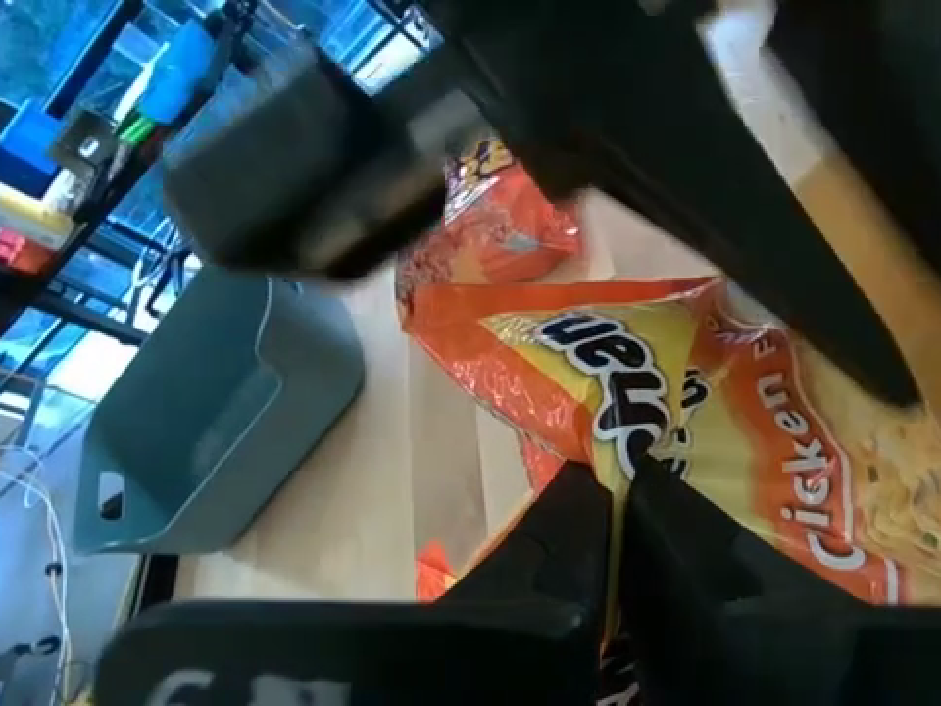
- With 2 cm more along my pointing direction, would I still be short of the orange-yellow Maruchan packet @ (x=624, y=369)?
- No
